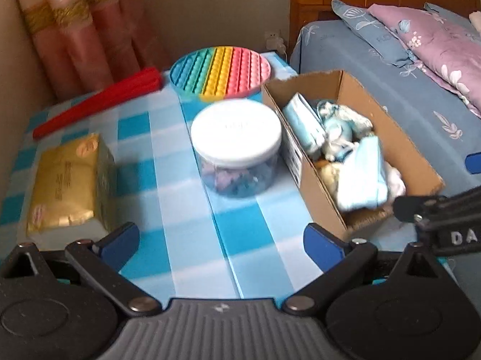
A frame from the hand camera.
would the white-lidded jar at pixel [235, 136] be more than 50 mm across yes
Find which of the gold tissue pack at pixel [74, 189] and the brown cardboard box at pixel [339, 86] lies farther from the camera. the brown cardboard box
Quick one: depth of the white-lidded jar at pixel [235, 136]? 278 mm
